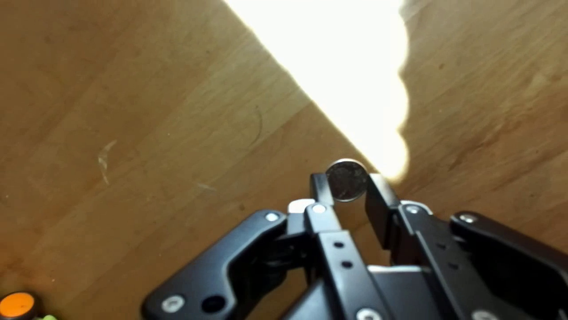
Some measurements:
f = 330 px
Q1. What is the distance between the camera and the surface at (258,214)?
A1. Depth: 12.1 centimeters.

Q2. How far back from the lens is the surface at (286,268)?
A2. It's about 12.3 centimeters away.

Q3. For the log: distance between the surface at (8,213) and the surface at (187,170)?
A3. Around 14.2 centimeters, point to point.

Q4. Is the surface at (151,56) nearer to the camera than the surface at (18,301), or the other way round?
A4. The surface at (151,56), it seems.

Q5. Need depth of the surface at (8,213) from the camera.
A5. I'd estimate 23.3 centimeters.

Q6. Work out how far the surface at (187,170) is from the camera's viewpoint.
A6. Roughly 20.6 centimeters from the viewpoint.

